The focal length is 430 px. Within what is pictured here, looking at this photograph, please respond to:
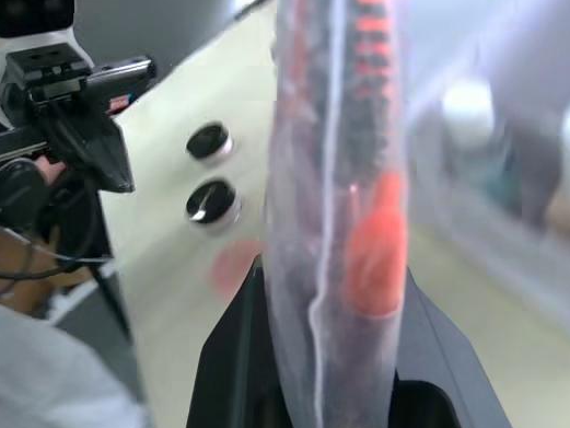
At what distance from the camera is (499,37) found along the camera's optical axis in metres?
0.223

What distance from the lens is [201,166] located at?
510mm

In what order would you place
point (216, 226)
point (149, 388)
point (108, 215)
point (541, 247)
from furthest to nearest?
point (108, 215) > point (216, 226) > point (149, 388) > point (541, 247)

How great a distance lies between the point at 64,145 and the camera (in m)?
0.225

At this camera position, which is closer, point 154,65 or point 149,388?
point 154,65

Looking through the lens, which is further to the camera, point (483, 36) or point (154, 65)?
point (154, 65)

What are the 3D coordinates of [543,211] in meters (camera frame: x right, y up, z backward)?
(0.133, 0.001, -0.222)

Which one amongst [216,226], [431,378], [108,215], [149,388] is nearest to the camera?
[431,378]

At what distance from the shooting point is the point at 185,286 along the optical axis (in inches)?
15.46

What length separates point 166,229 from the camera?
0.463 m

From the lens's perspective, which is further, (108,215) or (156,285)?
(108,215)

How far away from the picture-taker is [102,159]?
21.4 cm

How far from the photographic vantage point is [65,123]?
0.746ft

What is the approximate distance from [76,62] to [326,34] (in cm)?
22.5

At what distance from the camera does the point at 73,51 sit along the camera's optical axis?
0.832 feet

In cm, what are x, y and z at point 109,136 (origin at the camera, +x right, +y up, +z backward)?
(-9.3, 4.1, -22.7)

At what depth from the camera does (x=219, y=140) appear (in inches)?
19.19

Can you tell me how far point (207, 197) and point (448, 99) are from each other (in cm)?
26.3

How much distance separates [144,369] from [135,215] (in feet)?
0.707

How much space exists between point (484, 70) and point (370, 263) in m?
0.203

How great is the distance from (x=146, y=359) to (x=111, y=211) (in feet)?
0.815

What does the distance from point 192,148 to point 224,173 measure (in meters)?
0.056

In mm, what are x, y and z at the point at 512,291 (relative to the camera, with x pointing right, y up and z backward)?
(136, -46, -256)
